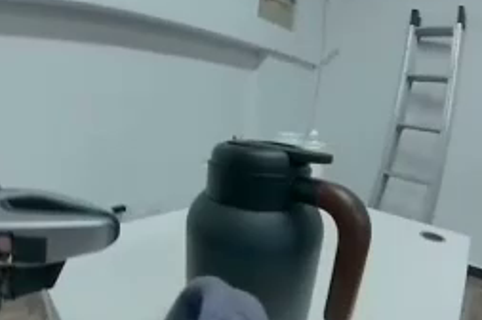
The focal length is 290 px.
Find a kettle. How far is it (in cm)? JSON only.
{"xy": [256, 223], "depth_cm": 22.0}
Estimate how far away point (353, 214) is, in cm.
19.2
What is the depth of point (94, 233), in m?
0.192
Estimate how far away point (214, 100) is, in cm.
195.8
